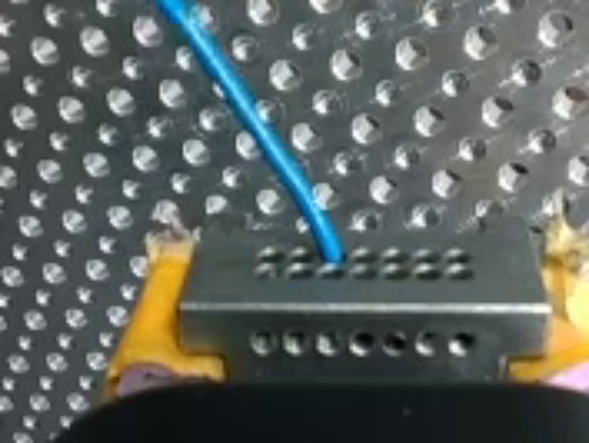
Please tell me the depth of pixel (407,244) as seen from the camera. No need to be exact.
approximately 13 centimetres
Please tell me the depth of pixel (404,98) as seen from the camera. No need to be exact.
approximately 28 centimetres
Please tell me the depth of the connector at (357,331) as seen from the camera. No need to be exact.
approximately 12 centimetres
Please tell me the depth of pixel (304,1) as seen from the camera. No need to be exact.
approximately 27 centimetres
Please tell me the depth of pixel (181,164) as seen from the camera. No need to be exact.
approximately 32 centimetres
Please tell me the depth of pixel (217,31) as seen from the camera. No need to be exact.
approximately 29 centimetres
